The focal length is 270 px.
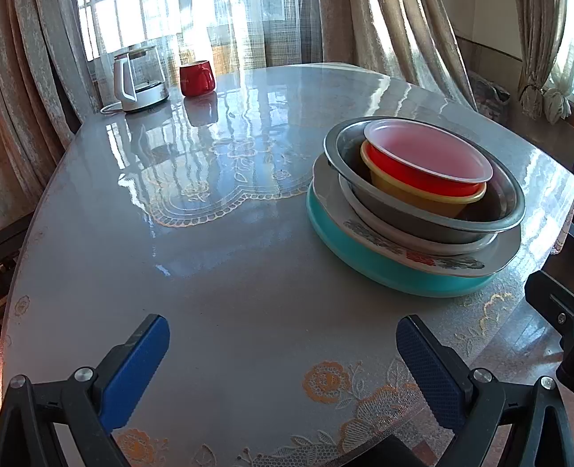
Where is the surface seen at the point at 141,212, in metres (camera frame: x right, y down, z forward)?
(-0.157, -0.023, 0.265)

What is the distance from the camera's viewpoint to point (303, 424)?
12.5 centimetres

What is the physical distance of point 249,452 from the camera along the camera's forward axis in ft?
0.371

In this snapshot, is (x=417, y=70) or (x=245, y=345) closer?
(x=245, y=345)

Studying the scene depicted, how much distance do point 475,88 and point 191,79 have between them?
2.182 meters

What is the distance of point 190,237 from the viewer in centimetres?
23.5

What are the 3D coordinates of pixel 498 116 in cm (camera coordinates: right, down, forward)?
(169.0, -93.3, 154.2)

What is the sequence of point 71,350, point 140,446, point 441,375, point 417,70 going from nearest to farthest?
point 441,375
point 140,446
point 71,350
point 417,70

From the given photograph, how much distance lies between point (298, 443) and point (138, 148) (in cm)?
45.2

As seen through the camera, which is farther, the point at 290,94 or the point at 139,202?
the point at 290,94

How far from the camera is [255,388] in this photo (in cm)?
14.2

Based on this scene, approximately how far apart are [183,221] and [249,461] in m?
0.212

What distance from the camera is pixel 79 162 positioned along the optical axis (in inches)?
15.24

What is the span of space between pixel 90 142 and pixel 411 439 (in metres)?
0.685

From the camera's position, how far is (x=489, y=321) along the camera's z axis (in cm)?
15.9

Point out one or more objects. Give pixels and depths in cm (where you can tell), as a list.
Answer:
- red mug (196, 78): 55.9 cm
- yellow bowl (422, 193): 17.2 cm
- glass kettle (137, 78)
- steel bowl (502, 209): 17.1 cm
- teal plate (378, 267): 17.9 cm
- floral plate (417, 256): 16.3 cm

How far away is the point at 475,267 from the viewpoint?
15.3 centimetres

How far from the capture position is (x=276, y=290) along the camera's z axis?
193 millimetres
